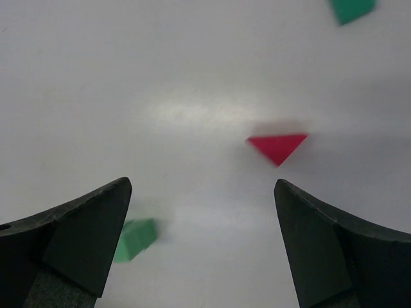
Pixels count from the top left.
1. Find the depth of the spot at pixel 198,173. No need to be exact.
30 centimetres.
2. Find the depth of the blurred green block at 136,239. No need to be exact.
29 centimetres.
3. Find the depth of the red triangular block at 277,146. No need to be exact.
25 centimetres.
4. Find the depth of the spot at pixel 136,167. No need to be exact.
33 centimetres.
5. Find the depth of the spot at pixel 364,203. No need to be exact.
25 centimetres.
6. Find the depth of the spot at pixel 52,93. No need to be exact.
35 centimetres.
